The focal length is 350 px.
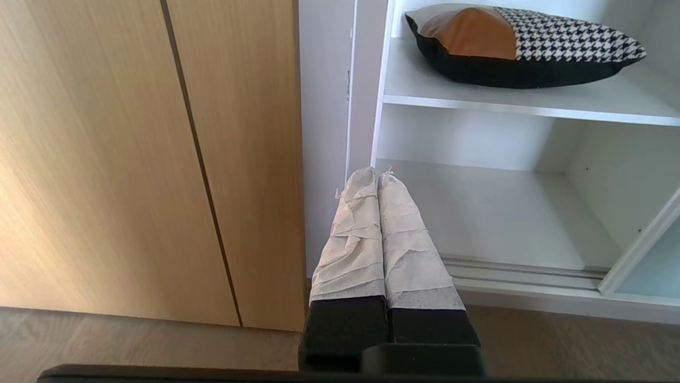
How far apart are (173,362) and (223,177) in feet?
1.731

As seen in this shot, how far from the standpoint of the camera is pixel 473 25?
74.1 cm

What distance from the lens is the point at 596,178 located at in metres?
1.143

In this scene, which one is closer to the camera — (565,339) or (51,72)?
(51,72)

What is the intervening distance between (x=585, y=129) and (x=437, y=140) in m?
0.504

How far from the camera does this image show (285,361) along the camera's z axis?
842 mm

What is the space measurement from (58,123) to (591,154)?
145.3 centimetres

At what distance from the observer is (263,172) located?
0.578 m

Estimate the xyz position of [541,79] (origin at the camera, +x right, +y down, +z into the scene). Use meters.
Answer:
(0.428, -0.249, 0.746)

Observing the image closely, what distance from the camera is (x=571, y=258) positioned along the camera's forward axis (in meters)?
1.024

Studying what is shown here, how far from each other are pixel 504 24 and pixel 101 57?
0.762 m

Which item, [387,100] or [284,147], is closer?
[284,147]

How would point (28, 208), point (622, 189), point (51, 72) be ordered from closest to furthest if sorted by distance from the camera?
point (51, 72)
point (28, 208)
point (622, 189)

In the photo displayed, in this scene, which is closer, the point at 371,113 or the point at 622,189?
the point at 371,113

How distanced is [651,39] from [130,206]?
4.602 feet

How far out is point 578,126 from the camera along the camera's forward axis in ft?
3.894

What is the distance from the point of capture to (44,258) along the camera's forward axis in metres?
0.782

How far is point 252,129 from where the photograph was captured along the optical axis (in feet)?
1.743

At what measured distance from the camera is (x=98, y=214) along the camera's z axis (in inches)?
26.42

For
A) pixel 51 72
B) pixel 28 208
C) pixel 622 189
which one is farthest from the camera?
pixel 622 189

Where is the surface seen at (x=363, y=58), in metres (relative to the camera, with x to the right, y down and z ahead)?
(0.034, -0.234, 0.595)

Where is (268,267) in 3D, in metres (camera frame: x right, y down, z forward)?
(-0.158, 0.155, 0.727)

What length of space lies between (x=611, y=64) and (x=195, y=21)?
78.3 centimetres
